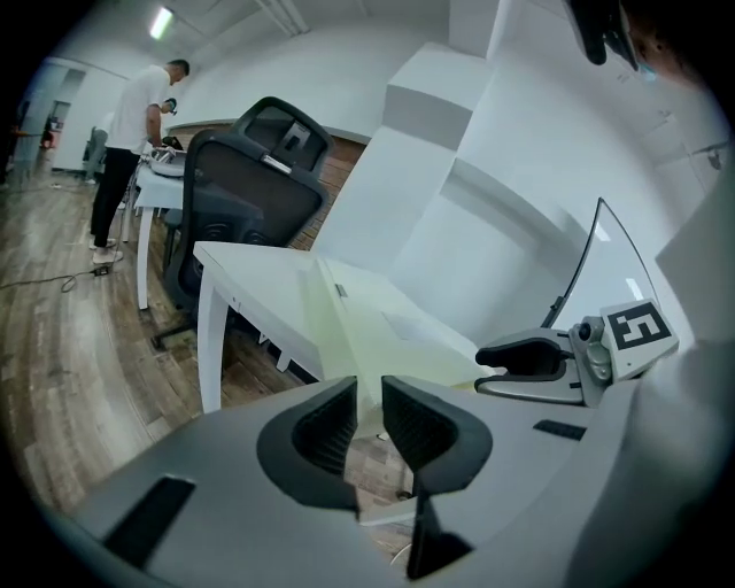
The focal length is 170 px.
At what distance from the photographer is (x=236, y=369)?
767 mm

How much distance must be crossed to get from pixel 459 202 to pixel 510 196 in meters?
0.264

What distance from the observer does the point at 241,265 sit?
25.9cm

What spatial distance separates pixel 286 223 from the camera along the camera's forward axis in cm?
63.9

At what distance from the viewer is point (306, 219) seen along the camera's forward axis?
66.4 cm

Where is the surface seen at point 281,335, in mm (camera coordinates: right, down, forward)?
(-114, 57, 211)

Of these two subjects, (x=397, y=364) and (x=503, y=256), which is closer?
(x=397, y=364)

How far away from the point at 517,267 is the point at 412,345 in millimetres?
988

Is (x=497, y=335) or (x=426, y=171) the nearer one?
(x=426, y=171)

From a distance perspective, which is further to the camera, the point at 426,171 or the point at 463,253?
the point at 463,253

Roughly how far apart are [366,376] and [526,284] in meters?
1.100

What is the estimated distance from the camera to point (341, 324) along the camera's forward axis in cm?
15.7

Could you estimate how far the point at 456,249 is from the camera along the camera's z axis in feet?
2.794

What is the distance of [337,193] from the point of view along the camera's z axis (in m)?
0.966

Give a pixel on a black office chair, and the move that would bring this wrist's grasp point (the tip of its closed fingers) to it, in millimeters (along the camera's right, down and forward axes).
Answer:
(247, 173), offset (-371, -408, 286)

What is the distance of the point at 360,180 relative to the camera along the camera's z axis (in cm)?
74.6

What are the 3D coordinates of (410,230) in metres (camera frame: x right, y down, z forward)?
(0.182, -0.273, 0.724)

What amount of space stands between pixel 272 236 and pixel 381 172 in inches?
22.40
